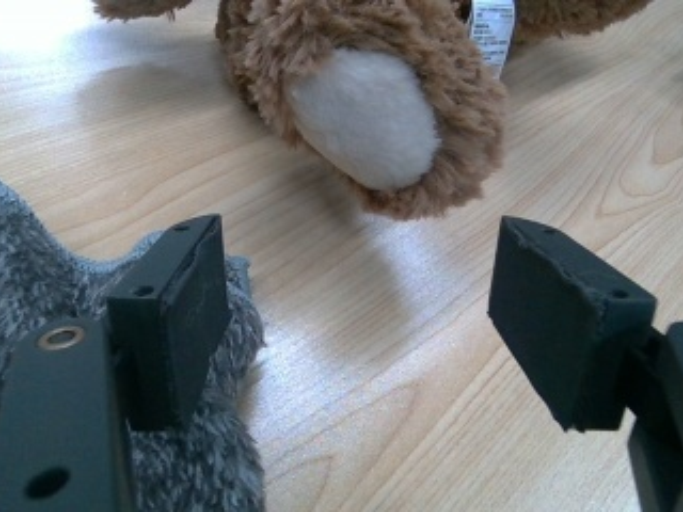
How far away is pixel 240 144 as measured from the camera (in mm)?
214

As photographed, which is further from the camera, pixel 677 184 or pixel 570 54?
pixel 570 54

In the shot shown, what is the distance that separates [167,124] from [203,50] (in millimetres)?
66

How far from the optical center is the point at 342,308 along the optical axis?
0.568 feet

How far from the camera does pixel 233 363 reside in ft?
0.44

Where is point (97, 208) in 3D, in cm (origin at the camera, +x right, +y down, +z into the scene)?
(-9.6, -1.9, 17.9)

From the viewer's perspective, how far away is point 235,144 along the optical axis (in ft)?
0.70

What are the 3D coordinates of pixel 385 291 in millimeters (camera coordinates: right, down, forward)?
(17, 14, 181)

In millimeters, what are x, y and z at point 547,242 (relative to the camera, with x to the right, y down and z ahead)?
(40, -3, 90)

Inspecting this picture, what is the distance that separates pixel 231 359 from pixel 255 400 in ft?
0.07

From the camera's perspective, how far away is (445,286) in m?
0.19

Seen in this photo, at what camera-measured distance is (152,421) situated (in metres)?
0.07

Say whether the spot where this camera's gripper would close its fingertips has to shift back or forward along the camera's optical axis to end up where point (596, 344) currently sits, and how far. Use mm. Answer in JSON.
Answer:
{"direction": "back", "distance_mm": 40}

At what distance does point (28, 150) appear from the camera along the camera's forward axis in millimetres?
189

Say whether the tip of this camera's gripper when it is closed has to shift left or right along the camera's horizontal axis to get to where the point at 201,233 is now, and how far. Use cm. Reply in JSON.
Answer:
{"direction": "left", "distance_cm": 3.6}

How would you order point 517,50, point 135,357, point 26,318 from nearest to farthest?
point 135,357
point 26,318
point 517,50

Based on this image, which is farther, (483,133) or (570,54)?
(570,54)

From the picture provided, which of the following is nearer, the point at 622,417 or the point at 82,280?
the point at 622,417

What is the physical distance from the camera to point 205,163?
20.3 centimetres

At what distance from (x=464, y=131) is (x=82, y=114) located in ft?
0.56

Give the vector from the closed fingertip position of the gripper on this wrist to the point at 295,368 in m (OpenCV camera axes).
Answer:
(-0.023, 0.031, 0.043)

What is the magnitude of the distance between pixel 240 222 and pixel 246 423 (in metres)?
0.08

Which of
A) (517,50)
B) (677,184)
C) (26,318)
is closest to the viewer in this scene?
(26,318)

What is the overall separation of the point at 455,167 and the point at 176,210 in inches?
4.33

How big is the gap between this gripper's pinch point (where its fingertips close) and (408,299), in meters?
0.07

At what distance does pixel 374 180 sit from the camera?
156 mm

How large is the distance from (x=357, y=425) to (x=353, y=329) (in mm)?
34
